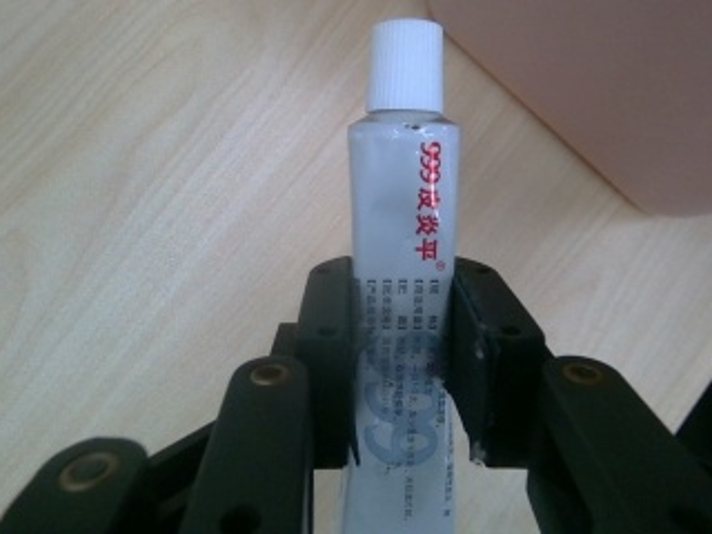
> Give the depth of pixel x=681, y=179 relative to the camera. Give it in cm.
approximately 16.8 cm
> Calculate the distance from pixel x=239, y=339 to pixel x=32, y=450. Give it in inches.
approximately 3.2 in
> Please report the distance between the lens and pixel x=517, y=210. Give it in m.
approximately 0.198 m
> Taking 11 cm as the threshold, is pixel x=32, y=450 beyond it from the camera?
yes
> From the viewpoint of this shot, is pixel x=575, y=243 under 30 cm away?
yes
